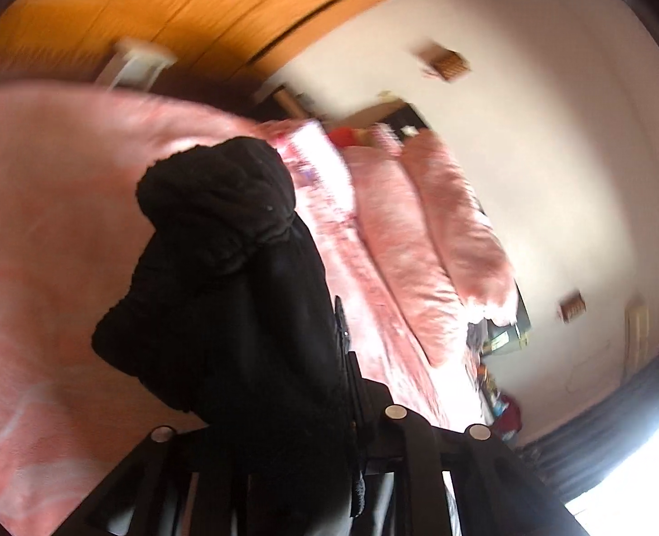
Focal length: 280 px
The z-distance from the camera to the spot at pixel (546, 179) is 153.7 cm.
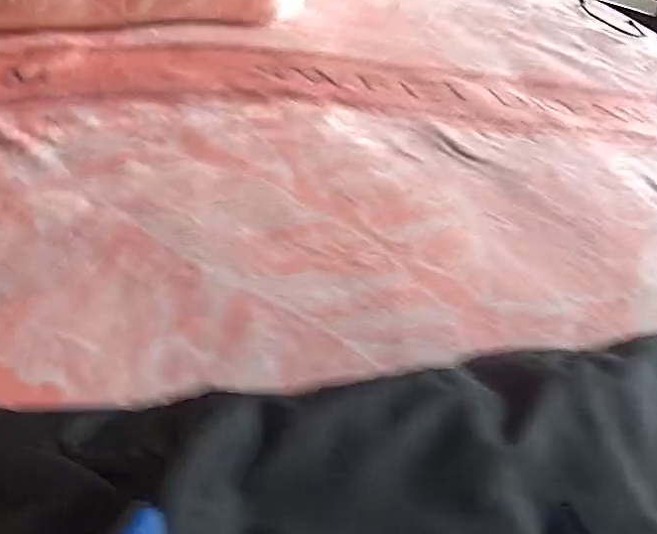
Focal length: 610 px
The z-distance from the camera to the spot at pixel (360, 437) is 20.4 cm.
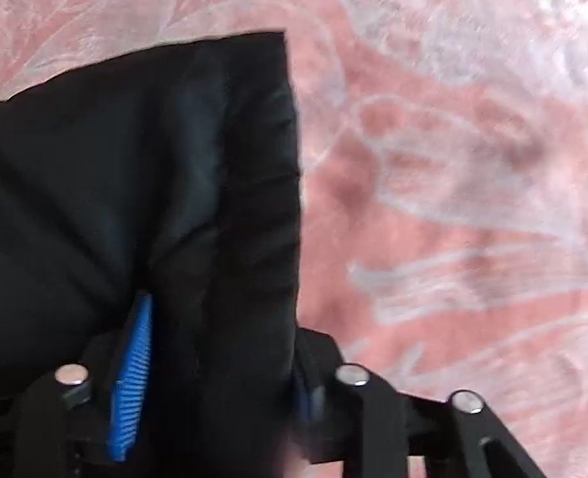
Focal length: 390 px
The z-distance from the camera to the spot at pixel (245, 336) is 10.7 cm.
